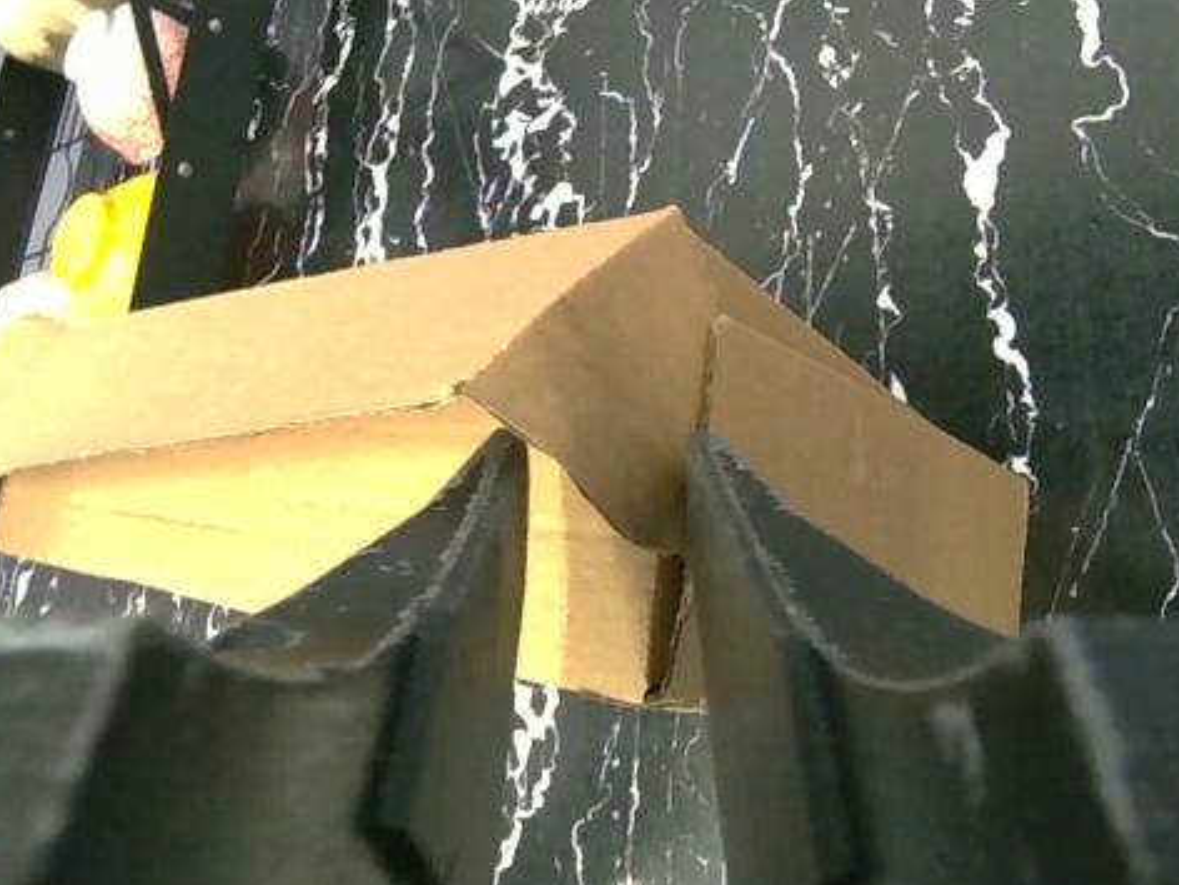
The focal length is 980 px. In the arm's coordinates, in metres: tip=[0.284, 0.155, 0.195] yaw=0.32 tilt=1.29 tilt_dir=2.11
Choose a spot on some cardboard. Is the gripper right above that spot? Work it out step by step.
Cardboard: pixel (578, 318)
Going straight down, the gripper lands at: (608, 456)
Error right in the image: about 0.004 m
Error up in the image: about 0.018 m
Image right, in the arm's axes = (cos(yaw), sin(yaw)) = (cos(0.32), sin(0.32)) = (0.949, 0.315)
Image up, in the arm's axes = (-sin(yaw), cos(yaw)) = (-0.315, 0.949)
Move = error right * image right + error up * image up = 0.004 * (0.949, 0.315) + 0.018 * (-0.315, 0.949) = (-0.002, 0.018) m
Target = tip + move = (0.284, 0.155) + (-0.002, 0.018) = (0.282, 0.173) m
Distance to move = sqrt((-0.002)^2 + 0.018^2) = 0.018 m
Lined up (within 0.02 m)? 0.018 < 0.02, so yes
